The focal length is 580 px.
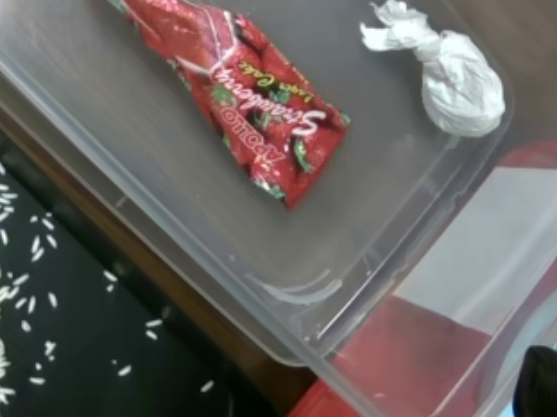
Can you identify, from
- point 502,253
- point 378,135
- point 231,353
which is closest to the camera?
point 502,253

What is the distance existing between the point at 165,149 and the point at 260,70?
55mm

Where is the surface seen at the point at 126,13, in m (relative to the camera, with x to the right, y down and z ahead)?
(-0.063, -0.081, 0.234)

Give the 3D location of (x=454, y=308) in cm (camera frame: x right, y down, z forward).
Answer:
(6.9, 3.9, 23.7)

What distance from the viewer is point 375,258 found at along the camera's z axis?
291mm

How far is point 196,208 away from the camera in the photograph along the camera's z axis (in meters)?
0.261

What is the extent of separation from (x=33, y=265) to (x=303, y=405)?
14.0cm

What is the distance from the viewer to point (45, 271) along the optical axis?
9.39 inches

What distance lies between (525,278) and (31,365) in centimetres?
19.7

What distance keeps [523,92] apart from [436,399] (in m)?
0.172

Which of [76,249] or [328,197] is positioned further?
[328,197]

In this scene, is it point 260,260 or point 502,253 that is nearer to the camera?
point 502,253

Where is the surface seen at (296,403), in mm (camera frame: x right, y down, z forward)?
(8, 91, 281)

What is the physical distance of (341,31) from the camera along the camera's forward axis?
0.286 metres

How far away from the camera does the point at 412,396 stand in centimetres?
21.3

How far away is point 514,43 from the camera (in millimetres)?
289

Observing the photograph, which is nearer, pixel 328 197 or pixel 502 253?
pixel 502 253

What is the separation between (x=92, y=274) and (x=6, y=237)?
0.038 metres

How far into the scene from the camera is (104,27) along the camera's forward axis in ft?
0.804

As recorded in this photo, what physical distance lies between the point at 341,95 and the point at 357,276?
0.088 metres

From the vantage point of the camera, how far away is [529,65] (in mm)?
290

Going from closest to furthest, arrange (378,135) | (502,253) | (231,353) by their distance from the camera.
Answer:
(502,253) < (231,353) < (378,135)

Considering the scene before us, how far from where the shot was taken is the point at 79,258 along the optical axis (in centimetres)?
24.3
